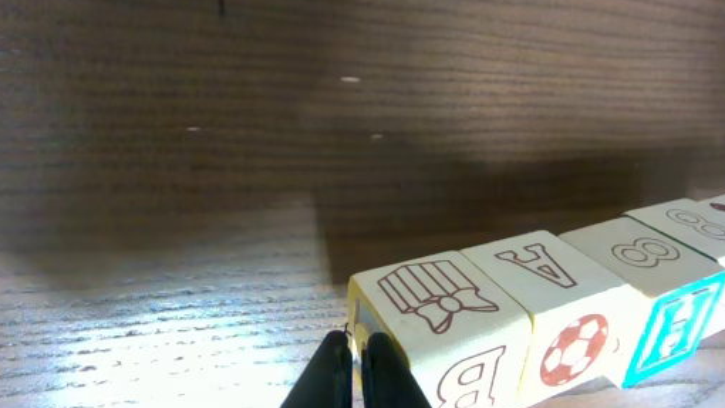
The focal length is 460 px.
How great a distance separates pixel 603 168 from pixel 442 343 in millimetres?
116

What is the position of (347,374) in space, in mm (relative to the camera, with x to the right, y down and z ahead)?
(-3, 30, 81)

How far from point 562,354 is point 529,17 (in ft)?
0.344

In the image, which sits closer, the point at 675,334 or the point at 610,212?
the point at 675,334

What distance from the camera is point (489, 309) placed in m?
0.103

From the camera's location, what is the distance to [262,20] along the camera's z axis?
0.119m

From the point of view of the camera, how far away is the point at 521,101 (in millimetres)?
153

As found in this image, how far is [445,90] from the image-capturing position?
0.467 feet

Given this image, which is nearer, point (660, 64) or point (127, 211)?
point (127, 211)

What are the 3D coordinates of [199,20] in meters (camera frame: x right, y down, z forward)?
(-0.041, -0.046, 0.114)

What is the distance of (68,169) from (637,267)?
0.149 metres

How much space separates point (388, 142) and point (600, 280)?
67 millimetres

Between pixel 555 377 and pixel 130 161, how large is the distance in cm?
11.6

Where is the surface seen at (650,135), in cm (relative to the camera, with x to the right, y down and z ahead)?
(11.2, -2.7, 17.8)

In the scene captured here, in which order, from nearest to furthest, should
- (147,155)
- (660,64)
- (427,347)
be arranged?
(427,347) < (147,155) < (660,64)

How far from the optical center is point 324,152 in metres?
0.131

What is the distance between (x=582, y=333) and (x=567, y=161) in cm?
7.6

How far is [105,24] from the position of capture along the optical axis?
10.7 cm

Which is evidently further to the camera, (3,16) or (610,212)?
(610,212)

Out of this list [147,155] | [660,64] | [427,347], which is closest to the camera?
[427,347]

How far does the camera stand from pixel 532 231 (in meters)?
0.164

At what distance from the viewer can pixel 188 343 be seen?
4.95 inches

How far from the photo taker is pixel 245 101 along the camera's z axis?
12.1cm
